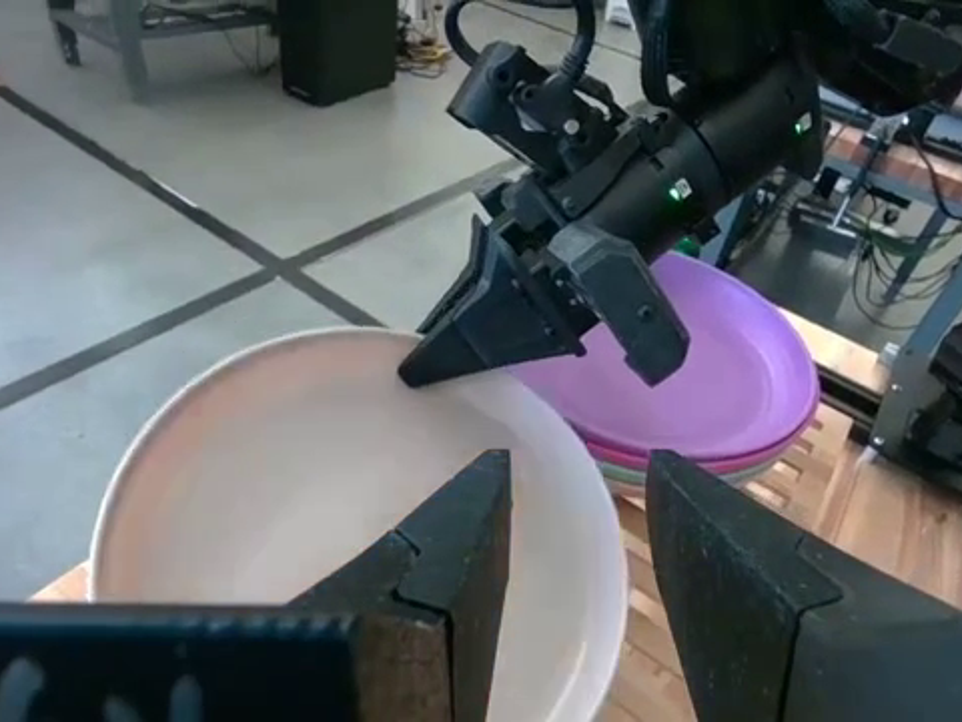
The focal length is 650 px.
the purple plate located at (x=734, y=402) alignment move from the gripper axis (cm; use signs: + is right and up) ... 10.5, -8.8
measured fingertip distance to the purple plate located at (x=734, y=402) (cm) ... 27.6
